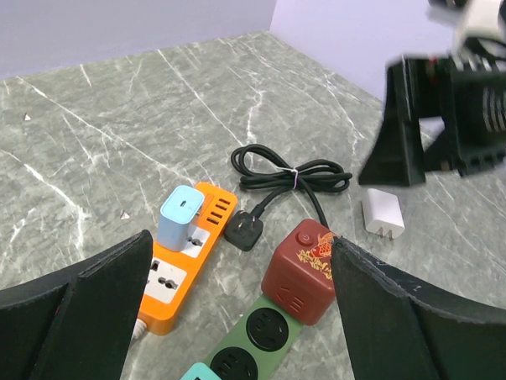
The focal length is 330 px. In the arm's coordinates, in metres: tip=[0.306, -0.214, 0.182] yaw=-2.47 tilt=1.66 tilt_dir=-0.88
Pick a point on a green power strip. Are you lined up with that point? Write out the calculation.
Green power strip: pixel (268, 361)
Where the gripper would land if it went straight down: (201, 356)
Gap right in the picture ~ 0.052 m
Gap up in the picture ~ 0.002 m
Picture right, in the arm's axes = (cos(yaw), sin(yaw)) = (cos(-2.47), sin(-2.47)) = (-0.783, -0.622)
Picture up, in the arm's axes = (-sin(yaw), cos(yaw)) = (0.622, -0.783)
Move = gap right * picture right + gap up * picture up = 0.052 * (-0.783, -0.622) + 0.002 * (0.622, -0.783) = (-0.039, -0.034) m
New position = tip + move = (0.306, -0.214) + (-0.039, -0.034) = (0.267, -0.248) m
Distance to move = sqrt((-0.039)**2 + (-0.034)**2) = 0.052 m
Lined up (within 0.02 m)? 0.052 >= 0.02, so no
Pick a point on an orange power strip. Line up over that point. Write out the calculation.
Orange power strip: pixel (158, 314)
Where the gripper would land if it went straight down: (201, 356)
Gap right in the picture ~ -0.038 m
Gap up in the picture ~ 0.026 m
Picture right, in the arm's axes = (cos(yaw), sin(yaw)) = (cos(-2.47), sin(-2.47)) = (-0.783, -0.622)
Picture up, in the arm's axes = (-sin(yaw), cos(yaw)) = (0.622, -0.783)
Move = gap right * picture right + gap up * picture up = -0.038 * (-0.783, -0.622) + 0.026 * (0.622, -0.783) = (0.046, 0.003) m
New position = tip + move = (0.306, -0.214) + (0.046, 0.003) = (0.352, -0.211) m
Distance to move = sqrt(0.046**2 + 0.003**2) = 0.046 m
Already lined up (within 0.02 m)? 0.046 >= 0.02, so no
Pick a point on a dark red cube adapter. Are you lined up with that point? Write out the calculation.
Dark red cube adapter: pixel (298, 279)
Where the gripper would land if it went straight down: (201, 356)
Gap right in the picture ~ 0.061 m
Gap up in the picture ~ 0.043 m
Picture right, in the arm's axes = (cos(yaw), sin(yaw)) = (cos(-2.47), sin(-2.47)) = (-0.783, -0.622)
Picture up, in the arm's axes = (-sin(yaw), cos(yaw)) = (0.622, -0.783)
Move = gap right * picture right + gap up * picture up = 0.061 * (-0.783, -0.622) + 0.043 * (0.622, -0.783) = (-0.021, -0.072) m
New position = tip + move = (0.306, -0.214) + (-0.021, -0.072) = (0.285, -0.286) m
Distance to move = sqrt((-0.021)**2 + (-0.072)**2) = 0.075 m
Lined up (within 0.02 m)? 0.075 >= 0.02, so no
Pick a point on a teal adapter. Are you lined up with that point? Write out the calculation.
Teal adapter: pixel (180, 208)
Where the gripper would land if it went straight down: (201, 356)
Gap right in the picture ~ -0.036 m
Gap up in the picture ~ 0.100 m
Picture right, in the arm's axes = (cos(yaw), sin(yaw)) = (cos(-2.47), sin(-2.47)) = (-0.783, -0.622)
Picture up, in the arm's axes = (-sin(yaw), cos(yaw)) = (0.622, -0.783)
Move = gap right * picture right + gap up * picture up = -0.036 * (-0.783, -0.622) + 0.100 * (0.622, -0.783) = (0.090, -0.056) m
New position = tip + move = (0.306, -0.214) + (0.090, -0.056) = (0.396, -0.270) m
Distance to move = sqrt(0.090**2 + (-0.056)**2) = 0.106 m
Lined up (within 0.02 m)? 0.106 >= 0.02, so no
